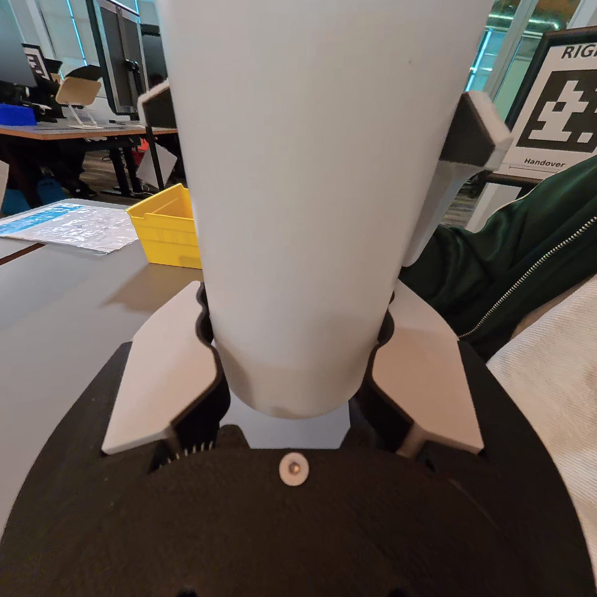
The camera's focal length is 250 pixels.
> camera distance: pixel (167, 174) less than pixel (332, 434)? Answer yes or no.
No.
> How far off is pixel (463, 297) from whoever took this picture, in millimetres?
Around 342 millimeters.
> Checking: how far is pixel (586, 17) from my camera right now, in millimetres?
Around 1790 millimeters.
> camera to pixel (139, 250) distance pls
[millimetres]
Around 513 millimeters.
